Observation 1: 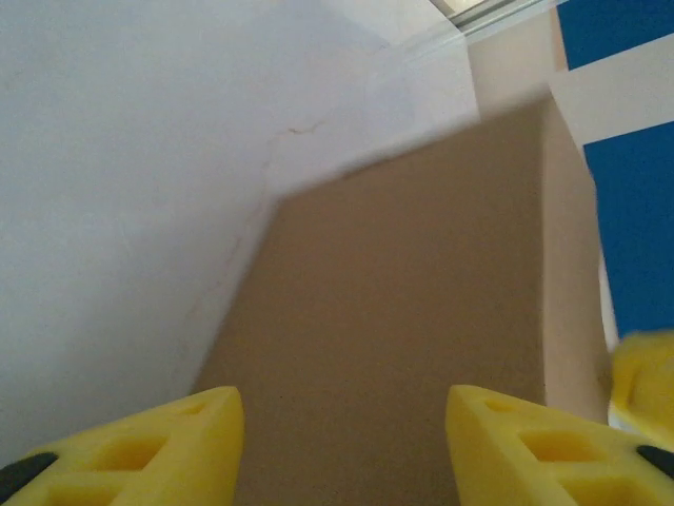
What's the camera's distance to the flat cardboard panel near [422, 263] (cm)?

16cm

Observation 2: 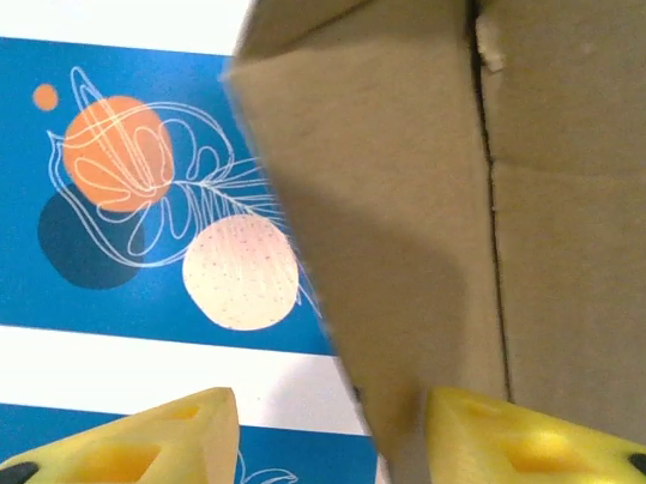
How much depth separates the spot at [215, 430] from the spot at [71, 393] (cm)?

64cm

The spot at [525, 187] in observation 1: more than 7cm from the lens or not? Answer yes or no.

Yes

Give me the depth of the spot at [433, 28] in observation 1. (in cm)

54cm

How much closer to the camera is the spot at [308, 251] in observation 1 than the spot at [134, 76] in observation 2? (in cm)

43cm

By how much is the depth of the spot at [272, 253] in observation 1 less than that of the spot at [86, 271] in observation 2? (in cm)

46cm

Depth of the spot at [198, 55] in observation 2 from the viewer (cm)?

63cm

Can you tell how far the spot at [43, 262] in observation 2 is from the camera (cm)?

69cm

